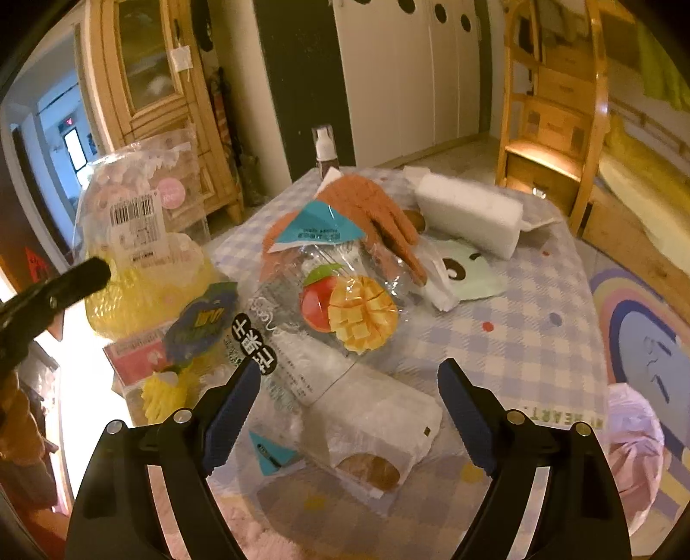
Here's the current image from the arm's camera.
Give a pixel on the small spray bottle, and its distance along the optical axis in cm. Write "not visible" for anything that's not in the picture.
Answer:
<323, 151>, 37.1 centimeters
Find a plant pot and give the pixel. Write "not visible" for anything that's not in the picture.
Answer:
not visible
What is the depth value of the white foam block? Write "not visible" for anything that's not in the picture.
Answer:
21.3 centimeters
